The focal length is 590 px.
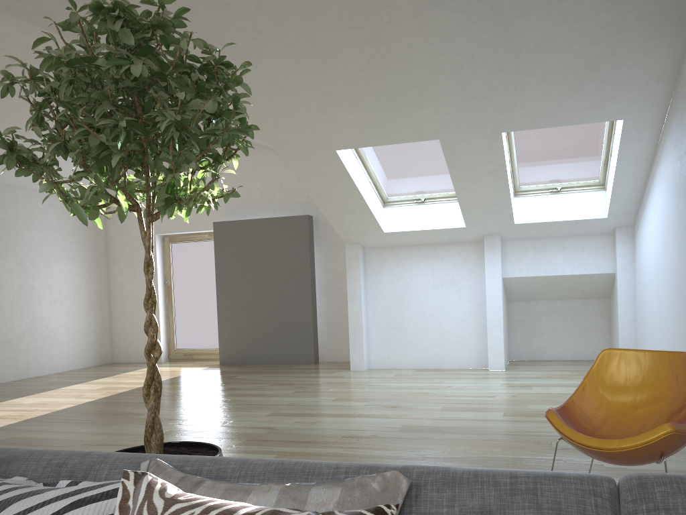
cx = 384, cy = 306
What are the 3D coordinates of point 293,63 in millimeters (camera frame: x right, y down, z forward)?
(-732, -1970, 4815)

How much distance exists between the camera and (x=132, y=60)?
1.54 m

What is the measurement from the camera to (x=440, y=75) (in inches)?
191

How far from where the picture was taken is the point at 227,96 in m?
1.95

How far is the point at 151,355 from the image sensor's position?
193cm

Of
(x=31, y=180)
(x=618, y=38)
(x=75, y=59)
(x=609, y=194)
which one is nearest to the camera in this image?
(x=75, y=59)

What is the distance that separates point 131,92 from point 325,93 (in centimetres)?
367

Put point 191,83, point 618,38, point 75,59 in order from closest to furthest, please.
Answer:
1. point 75,59
2. point 191,83
3. point 618,38

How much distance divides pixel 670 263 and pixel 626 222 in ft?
6.35

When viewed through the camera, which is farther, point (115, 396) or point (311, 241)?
point (311, 241)

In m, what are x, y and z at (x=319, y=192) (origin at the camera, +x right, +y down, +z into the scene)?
(-0.73, -1.30, 6.75)

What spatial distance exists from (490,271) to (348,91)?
128 inches

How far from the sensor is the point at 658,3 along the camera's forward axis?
4047 mm

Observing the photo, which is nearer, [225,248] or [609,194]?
[609,194]

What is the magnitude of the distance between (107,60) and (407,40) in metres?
3.38

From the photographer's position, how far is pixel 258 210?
9.44m

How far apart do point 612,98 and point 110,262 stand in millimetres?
8499

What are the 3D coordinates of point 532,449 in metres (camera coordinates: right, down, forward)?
(0.97, 0.93, 3.86)

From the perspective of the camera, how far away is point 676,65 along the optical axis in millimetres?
4581

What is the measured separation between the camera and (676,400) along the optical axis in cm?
284

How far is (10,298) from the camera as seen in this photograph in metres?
8.37

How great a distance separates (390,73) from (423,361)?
161 inches
